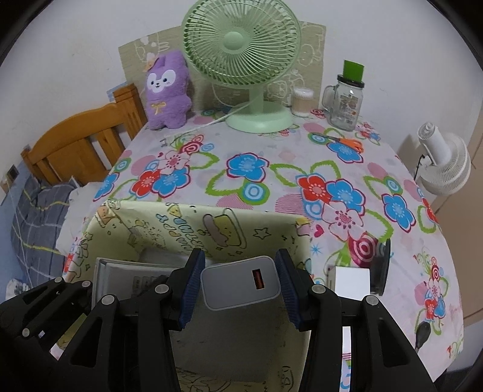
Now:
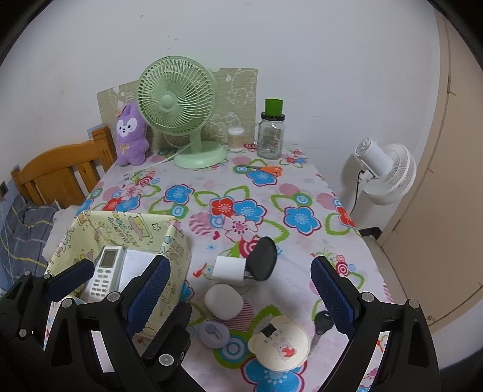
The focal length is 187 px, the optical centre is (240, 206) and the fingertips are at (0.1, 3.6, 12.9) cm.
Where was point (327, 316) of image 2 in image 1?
[426, 328]
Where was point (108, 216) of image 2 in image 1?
[157, 212]
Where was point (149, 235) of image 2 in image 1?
[240, 243]
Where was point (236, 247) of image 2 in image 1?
[346, 249]
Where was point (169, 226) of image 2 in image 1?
[302, 237]
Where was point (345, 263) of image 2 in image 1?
[437, 267]
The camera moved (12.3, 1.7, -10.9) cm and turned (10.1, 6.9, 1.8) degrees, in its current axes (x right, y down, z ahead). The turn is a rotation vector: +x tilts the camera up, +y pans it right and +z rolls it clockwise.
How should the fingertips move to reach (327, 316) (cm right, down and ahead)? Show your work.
Same point in image 1: (426, 328)
Lens distortion: too large to triangulate
Estimated depth ≈ 21.8 cm
Right of the camera ≈ 13.0 cm
Down from the camera ≈ 16.4 cm
Offset = (right, down, depth) - fingertips = (13.0, 16.4, 21.8) - (0.1, 3.6, 12.9) = (12.9, 12.8, 8.9) cm
Would closing now pinch that exact spot? no
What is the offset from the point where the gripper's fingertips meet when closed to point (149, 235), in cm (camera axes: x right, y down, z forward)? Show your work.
Same point in image 1: (240, 243)
Lens distortion: too large to triangulate
Estimated depth ≈ 26.2 cm
Right of the camera ≈ -14.1 cm
Down from the camera ≈ 4.5 cm
Offset = (right, down, depth) - fingertips = (-14.1, 4.5, 26.2) - (0.1, 3.6, 12.9) = (-14.2, 0.9, 13.3) cm
Would closing now pinch that exact spot? no
